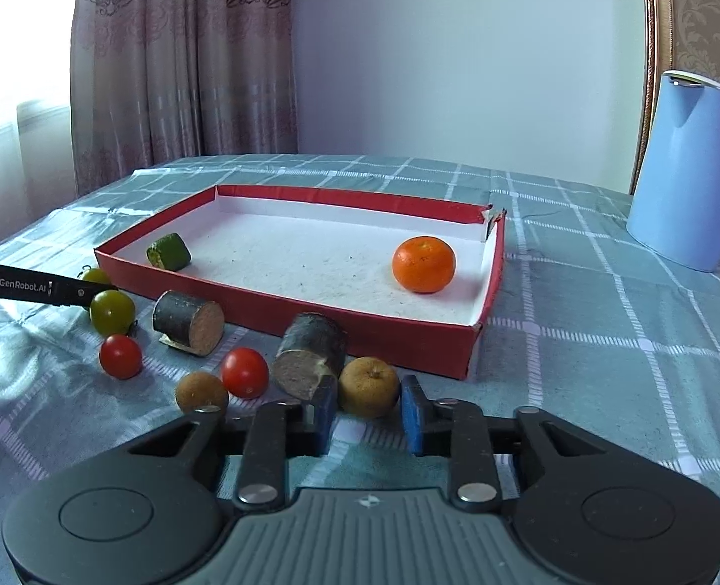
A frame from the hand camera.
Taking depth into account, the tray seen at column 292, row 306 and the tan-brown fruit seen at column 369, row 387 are 3.2 in apart.
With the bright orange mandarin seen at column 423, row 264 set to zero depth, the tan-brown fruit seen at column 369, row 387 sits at -4.3 in.
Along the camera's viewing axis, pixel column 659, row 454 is 5.1 in out.
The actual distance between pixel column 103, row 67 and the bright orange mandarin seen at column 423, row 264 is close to 43.4 in.
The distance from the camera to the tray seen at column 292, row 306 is 7.9 in.
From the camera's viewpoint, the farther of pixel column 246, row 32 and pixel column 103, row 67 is pixel column 246, row 32.
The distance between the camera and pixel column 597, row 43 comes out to 27.2 in.
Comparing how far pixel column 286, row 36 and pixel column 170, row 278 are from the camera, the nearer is pixel column 170, row 278.
